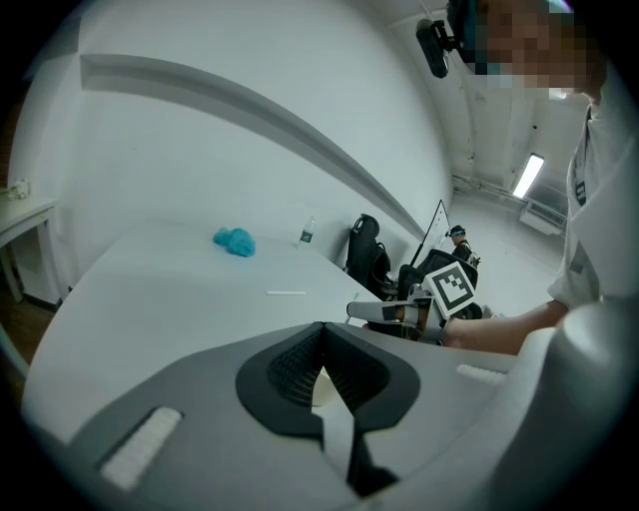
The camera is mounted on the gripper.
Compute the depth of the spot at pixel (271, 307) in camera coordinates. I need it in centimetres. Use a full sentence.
The spot at pixel (271, 307) appears at a camera distance of 36.7 centimeters.

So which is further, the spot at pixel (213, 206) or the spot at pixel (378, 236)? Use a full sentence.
In this photo, of the spot at pixel (213, 206) and the spot at pixel (378, 236), the more distant one is the spot at pixel (378, 236).

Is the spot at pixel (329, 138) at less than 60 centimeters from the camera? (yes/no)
no

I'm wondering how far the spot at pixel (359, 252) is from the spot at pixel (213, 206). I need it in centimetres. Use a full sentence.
The 3D distance between the spot at pixel (213, 206) and the spot at pixel (359, 252) comes to 115.5 centimeters.

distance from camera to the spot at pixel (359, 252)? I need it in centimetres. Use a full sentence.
Looking through the camera, the spot at pixel (359, 252) is about 130.9 centimeters away.

